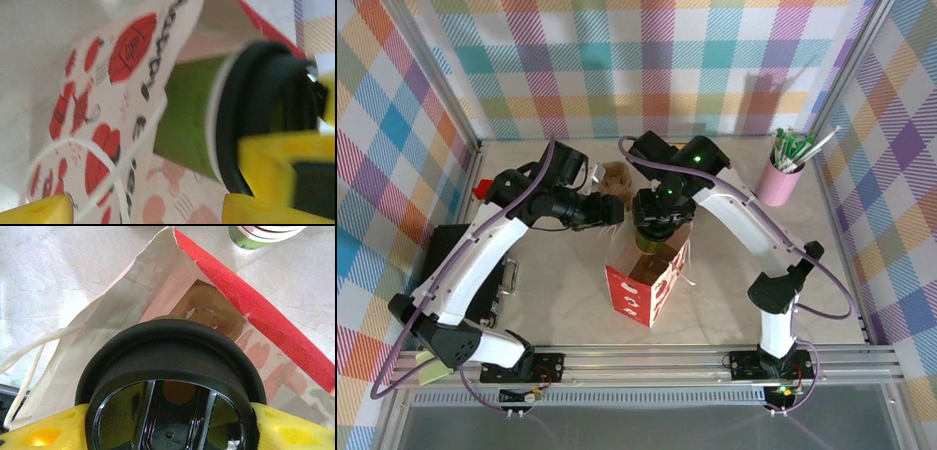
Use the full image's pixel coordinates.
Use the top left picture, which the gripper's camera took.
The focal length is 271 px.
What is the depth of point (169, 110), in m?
0.159
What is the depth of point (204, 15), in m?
0.174
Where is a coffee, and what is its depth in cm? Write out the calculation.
Pixel: (193, 119)
Edges: (205, 175), (273, 42)
Size in the image = √((273 - 205)² + (175 - 42)²) = 149 px
Real size ≈ 7.9 cm
Distance from the camera = focal length × real size / size in the image = 271 × 7.9 / 149 = 14.4 cm
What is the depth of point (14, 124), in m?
0.326
